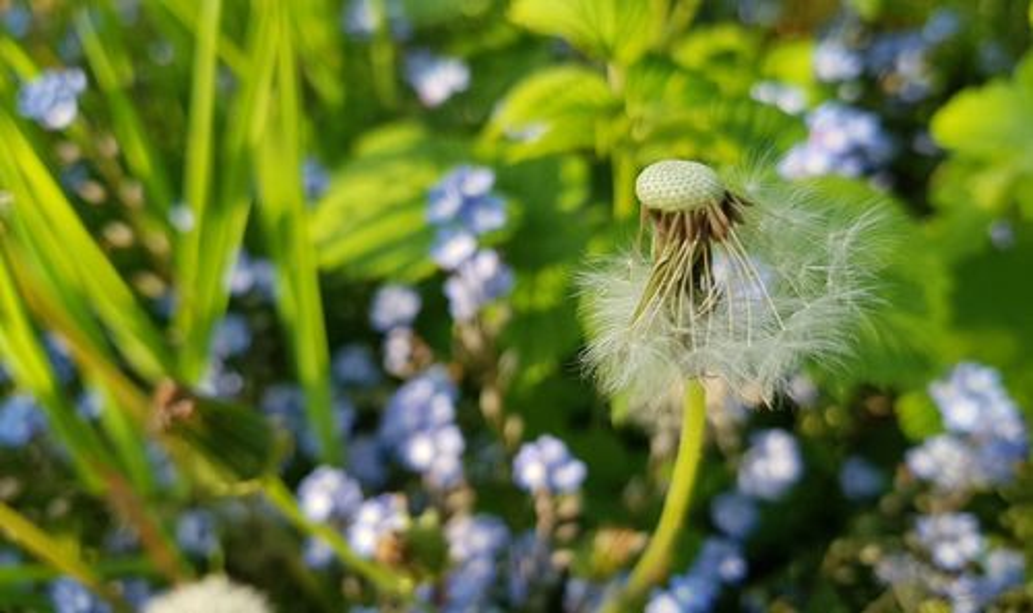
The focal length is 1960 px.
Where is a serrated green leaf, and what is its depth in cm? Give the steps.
Location: (383, 205)
Edge pixels: (346, 273), (422, 128)
Size in the image = √((422 - 346)² + (273 - 128)²) = 164 px
True size ≈ 3.2 cm
Depth = focal length · true size / size in the image = 1960 · 3.2 / 164 = 38.2 cm
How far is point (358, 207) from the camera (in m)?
0.381
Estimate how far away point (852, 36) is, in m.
0.486
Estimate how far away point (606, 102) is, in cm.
33.5
